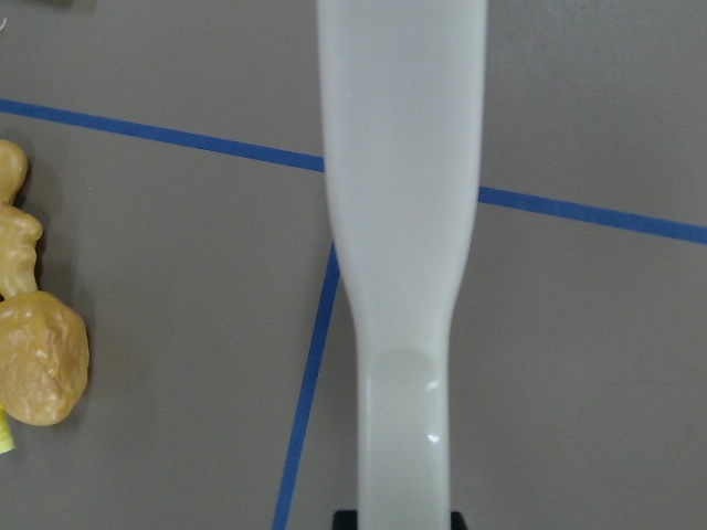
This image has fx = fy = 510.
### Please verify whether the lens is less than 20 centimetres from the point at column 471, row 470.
No

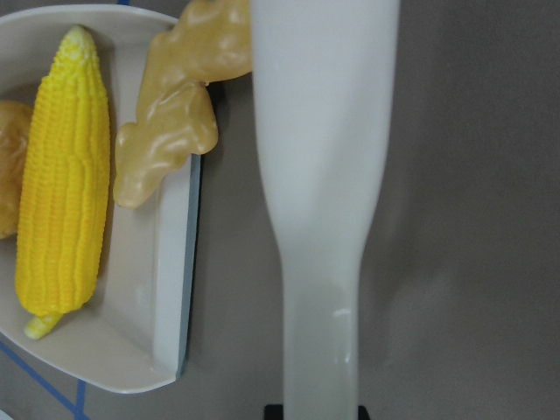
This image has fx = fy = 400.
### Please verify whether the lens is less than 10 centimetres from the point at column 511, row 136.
No

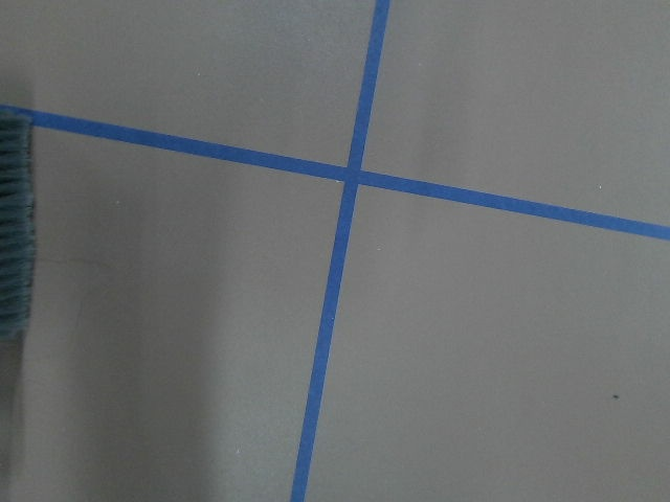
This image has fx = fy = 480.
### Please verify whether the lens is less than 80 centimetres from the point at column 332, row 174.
Yes

